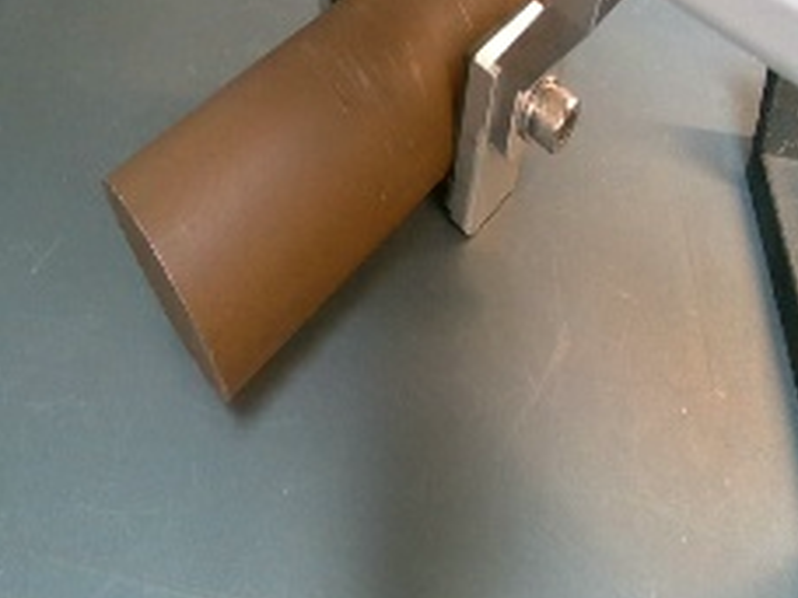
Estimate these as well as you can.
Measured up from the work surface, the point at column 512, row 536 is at 0 mm.
